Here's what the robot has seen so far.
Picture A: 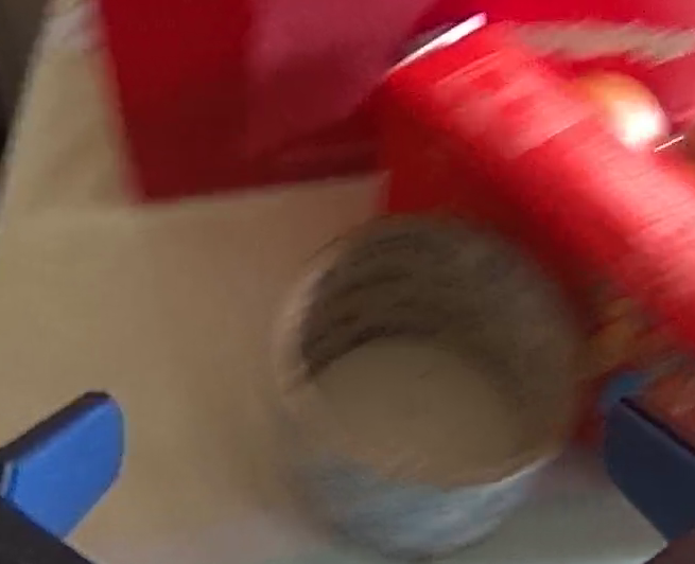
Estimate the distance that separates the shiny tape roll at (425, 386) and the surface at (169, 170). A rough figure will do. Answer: About 5 inches
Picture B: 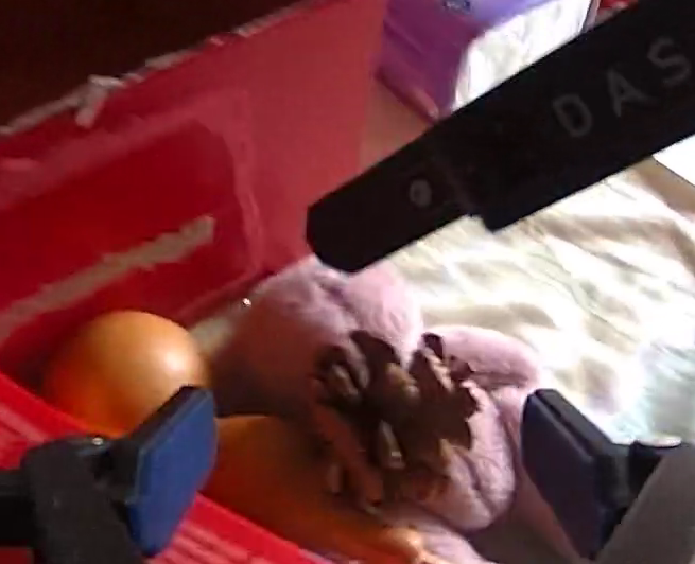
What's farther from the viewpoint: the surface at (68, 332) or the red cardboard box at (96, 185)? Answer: The surface at (68, 332)
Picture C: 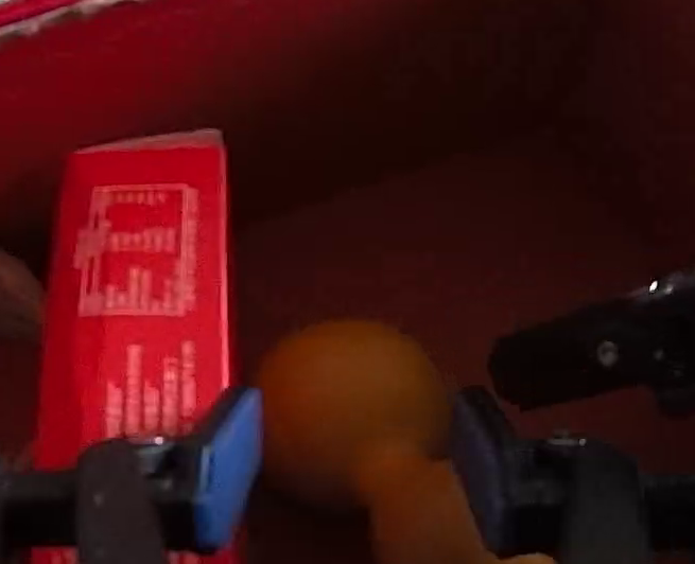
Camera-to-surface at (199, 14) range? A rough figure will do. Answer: About 7 inches
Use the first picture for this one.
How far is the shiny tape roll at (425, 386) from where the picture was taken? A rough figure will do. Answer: About 10 inches
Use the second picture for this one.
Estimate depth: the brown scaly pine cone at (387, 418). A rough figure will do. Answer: About 8 inches
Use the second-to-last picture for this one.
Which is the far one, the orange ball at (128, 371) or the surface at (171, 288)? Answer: The surface at (171, 288)
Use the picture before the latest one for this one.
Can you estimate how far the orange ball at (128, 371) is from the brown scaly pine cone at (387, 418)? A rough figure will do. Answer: About 3 inches
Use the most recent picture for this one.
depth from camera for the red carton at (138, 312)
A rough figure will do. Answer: About 7 inches
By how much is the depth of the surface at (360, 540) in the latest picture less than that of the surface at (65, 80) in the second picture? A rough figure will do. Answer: 5 inches
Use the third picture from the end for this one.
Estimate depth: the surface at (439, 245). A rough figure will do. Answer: About 9 inches
